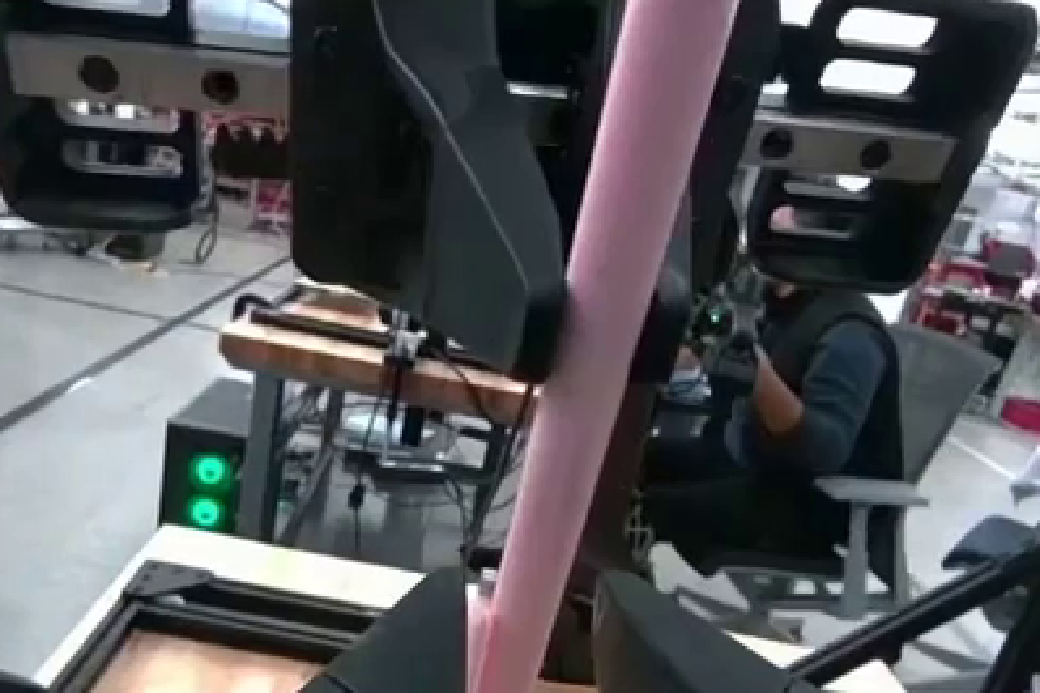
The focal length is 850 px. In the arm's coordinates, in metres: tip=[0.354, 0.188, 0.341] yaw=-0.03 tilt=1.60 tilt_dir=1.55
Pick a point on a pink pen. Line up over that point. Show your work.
Pink pen: pixel (604, 354)
Going straight down, the gripper lands at: (544, 612)
Offset right in the image: about 0.000 m
Offset up in the image: about 0.003 m
Image right, in the arm's axes = (cos(yaw), sin(yaw)) = (cos(-0.03), sin(-0.03)) = (1.000, -0.030)
Image up, in the arm's axes = (-sin(yaw), cos(yaw)) = (0.030, 1.000)
Move = offset right * image right + offset up * image up = 0.000 * (1.000, -0.030) + 0.003 * (0.030, 1.000) = (0.000, 0.003) m
New position = tip + move = (0.354, 0.188) + (0.000, 0.003) = (0.354, 0.191) m
Length of the move = sqrt(0.000^2 + 0.003^2) = 0.003 m
Lined up before the move (within 0.02 m)? 0.003 < 0.02, so yes
